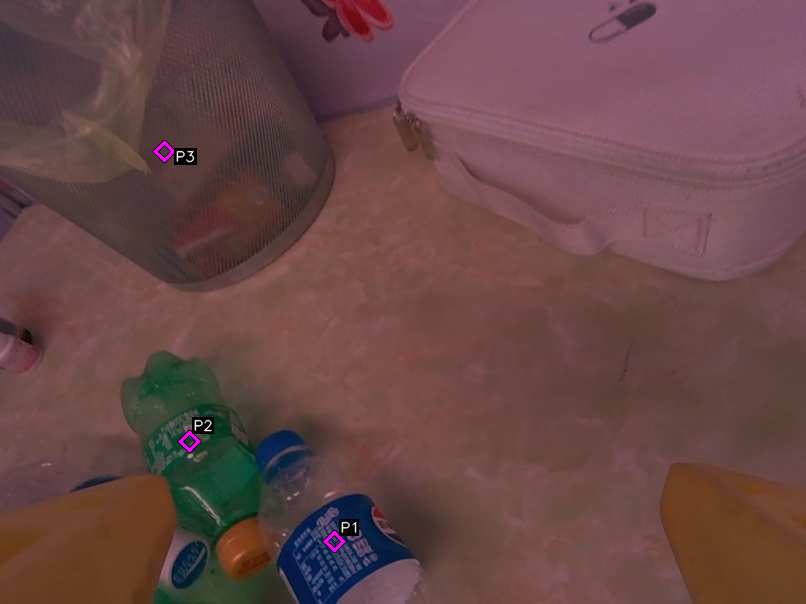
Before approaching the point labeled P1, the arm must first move 3 cm left and 12 cm down.
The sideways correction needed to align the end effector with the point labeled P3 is 16 cm left.
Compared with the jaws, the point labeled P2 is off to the left.
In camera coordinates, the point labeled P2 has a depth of 28 cm.
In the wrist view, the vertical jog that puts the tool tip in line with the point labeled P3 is 3 cm up.
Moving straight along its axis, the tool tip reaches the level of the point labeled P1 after 9 cm.
